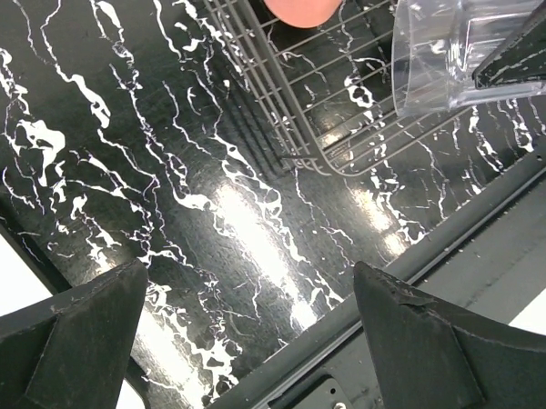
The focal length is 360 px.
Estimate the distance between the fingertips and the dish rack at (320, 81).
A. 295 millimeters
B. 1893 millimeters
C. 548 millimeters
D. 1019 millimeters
A
